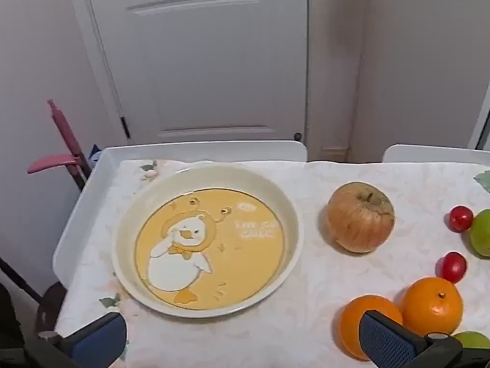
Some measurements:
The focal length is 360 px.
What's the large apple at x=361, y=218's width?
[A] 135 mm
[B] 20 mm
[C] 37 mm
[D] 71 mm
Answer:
D
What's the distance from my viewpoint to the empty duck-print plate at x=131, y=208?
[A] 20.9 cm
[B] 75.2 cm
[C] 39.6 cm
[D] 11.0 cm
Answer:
C
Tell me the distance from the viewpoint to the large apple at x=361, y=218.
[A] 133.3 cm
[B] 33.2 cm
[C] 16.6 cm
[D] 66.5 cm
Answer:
B
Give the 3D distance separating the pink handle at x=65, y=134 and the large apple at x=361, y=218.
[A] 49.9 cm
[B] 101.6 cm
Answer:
A
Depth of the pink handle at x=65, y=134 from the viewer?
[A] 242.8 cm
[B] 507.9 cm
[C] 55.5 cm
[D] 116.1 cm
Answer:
C
